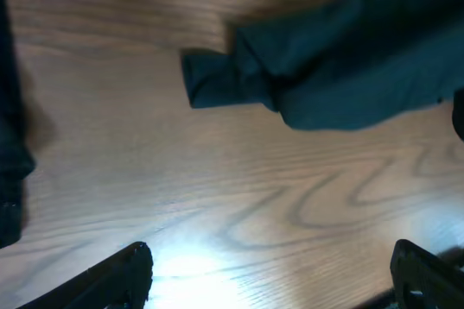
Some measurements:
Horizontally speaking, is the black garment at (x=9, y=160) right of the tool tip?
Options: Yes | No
No

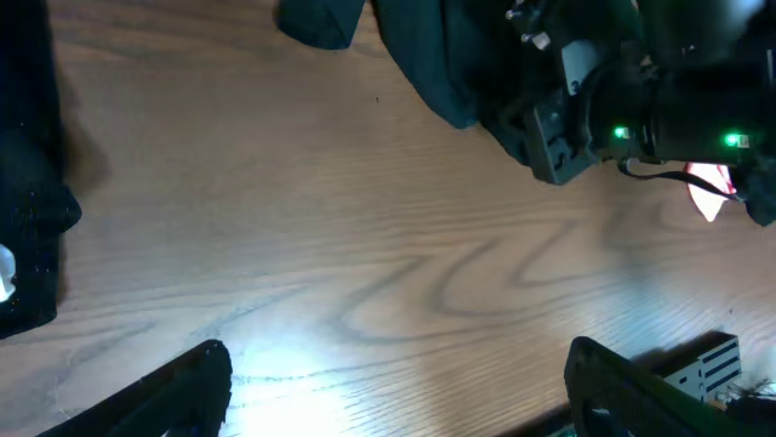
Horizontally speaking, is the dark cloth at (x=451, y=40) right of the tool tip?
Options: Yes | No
Yes

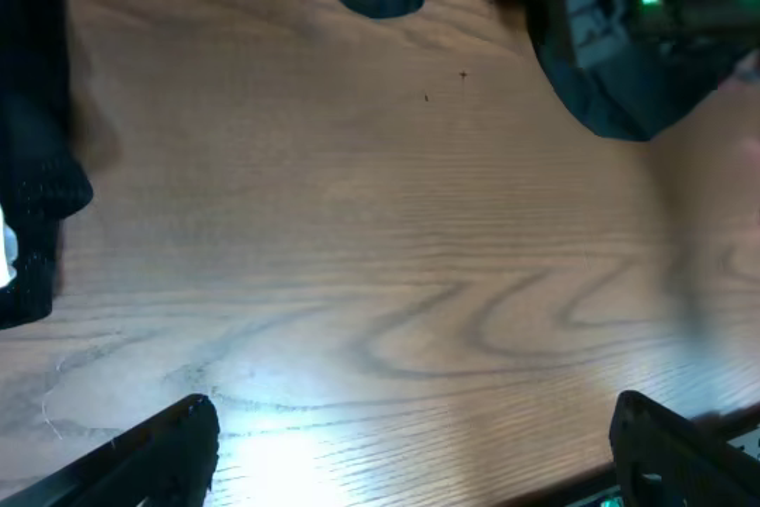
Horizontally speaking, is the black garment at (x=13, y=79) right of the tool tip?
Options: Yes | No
No

